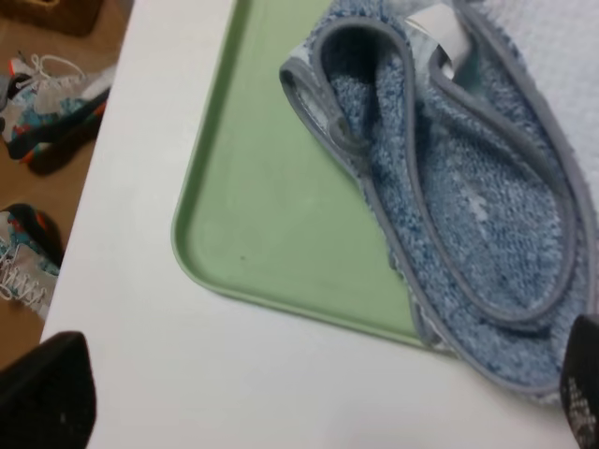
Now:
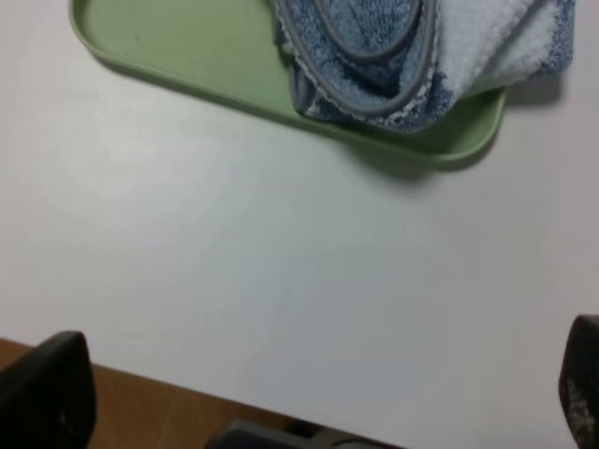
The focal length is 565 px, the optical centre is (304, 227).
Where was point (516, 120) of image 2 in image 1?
out of view
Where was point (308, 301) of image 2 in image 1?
out of view
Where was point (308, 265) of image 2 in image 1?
out of view
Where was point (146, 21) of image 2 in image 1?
[251, 240]
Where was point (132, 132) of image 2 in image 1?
[244, 365]
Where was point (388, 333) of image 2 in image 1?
out of view
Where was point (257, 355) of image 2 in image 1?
out of view
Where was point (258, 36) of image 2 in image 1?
[371, 246]
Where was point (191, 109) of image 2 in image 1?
[304, 336]
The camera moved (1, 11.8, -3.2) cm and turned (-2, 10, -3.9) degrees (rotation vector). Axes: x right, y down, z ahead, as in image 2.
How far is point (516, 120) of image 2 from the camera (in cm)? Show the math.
Match in image 1: out of view, so can't triangulate
Depth by eye: about 35.7 cm
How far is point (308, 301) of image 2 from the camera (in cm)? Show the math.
Match in image 1: out of view, so can't triangulate
Depth by eye: about 33.0 cm
